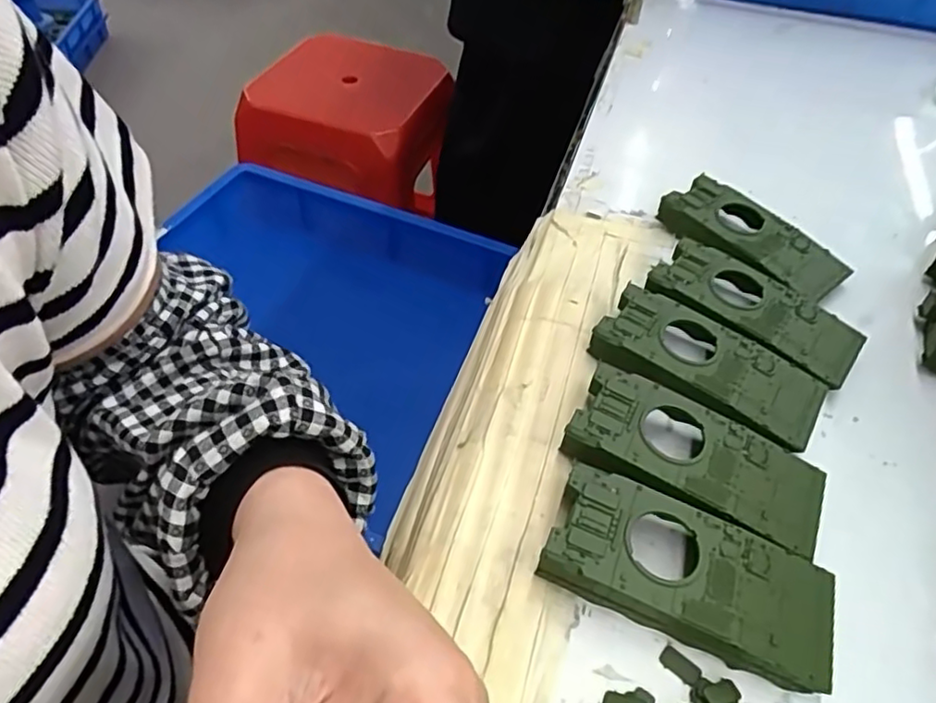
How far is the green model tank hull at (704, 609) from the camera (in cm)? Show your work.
Endpoints: (551, 530), (832, 659)
Real span ≈ 11.5 cm
Span in pixels = √((832 − 551)² + (659 − 530)²) = 309 px
Focal length ≈ 640 px
Distance from the camera = focal length × real span / span in pixels = 640 × 11.5 / 309 = 23.8 cm
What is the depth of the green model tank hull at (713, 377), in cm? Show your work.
Endpoints: (599, 320), (815, 423)
Real span ≈ 11.4 cm
Span in pixels = √((815 − 599)² + (423 − 320)²) = 239 px
Distance from the camera = focal length × real span / span in pixels = 640 × 11.4 / 239 = 30.5 cm
